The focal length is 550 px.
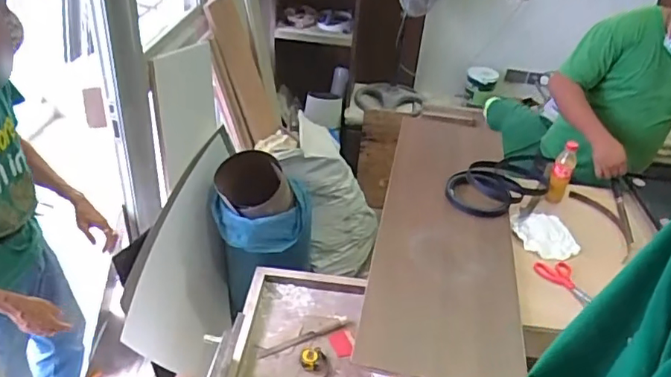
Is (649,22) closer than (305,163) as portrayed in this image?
Yes

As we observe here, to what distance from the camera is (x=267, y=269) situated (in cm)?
200.4

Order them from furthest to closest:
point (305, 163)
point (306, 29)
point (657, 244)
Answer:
point (306, 29) > point (305, 163) > point (657, 244)

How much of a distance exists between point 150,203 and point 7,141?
22.95 inches

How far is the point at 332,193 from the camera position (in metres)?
2.44

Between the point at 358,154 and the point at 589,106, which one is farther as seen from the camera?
the point at 358,154

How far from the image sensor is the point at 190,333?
1.96 meters

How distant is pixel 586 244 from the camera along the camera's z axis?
1.43m

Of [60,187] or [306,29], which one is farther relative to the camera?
[306,29]

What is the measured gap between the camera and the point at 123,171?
1.72 metres

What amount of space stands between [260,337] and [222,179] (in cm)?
56.4

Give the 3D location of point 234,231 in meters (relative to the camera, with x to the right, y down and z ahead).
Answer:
(-0.355, 0.150, 1.929)

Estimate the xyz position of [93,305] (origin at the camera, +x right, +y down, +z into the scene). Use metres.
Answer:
(-0.971, 0.471, 2.223)

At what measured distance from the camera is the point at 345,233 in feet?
8.23

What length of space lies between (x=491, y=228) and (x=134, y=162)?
105.7 cm

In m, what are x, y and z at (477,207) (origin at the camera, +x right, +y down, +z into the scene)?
(0.397, 0.053, 1.518)

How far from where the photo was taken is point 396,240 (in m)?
1.51

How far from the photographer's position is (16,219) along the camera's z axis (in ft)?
4.40

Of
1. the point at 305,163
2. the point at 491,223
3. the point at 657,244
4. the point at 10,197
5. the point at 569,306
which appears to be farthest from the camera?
the point at 305,163

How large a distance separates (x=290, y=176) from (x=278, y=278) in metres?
0.43

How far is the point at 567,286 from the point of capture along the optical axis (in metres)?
1.28

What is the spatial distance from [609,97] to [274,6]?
132.5 cm

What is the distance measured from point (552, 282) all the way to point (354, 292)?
833mm
